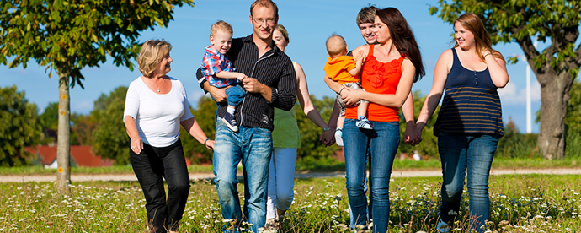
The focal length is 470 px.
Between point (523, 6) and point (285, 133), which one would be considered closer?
point (285, 133)

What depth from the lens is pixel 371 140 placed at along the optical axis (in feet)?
13.1

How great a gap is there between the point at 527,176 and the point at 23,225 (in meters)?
9.85

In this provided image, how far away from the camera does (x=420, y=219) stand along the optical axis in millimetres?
5188

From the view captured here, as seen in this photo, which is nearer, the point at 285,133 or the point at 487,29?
the point at 285,133

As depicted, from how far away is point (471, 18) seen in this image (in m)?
4.21

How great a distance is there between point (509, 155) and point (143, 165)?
52.2 ft

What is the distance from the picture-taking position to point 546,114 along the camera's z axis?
1762 cm

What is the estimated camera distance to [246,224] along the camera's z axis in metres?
4.13

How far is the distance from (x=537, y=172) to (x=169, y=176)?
35.2 ft

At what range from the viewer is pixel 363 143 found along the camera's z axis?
3930 millimetres

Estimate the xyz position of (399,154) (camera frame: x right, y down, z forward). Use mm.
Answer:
(8369, 2940, 36344)

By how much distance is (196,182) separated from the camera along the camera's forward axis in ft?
29.1

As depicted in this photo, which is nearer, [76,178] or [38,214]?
[38,214]

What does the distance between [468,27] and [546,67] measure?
1533 cm

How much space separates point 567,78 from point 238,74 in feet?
56.1

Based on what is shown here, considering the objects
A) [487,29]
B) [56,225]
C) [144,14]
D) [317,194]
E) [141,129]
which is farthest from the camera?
[487,29]

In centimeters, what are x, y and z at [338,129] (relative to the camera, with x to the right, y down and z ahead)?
(43, 12, 431)

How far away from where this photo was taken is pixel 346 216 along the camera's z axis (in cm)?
542

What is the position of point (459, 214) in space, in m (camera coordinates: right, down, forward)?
(1.81, 1.04, 5.07)

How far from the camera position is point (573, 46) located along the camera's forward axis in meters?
16.2

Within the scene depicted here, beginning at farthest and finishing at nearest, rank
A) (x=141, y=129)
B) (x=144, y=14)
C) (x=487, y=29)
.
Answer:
(x=487, y=29) > (x=144, y=14) > (x=141, y=129)

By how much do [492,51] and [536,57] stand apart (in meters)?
14.3
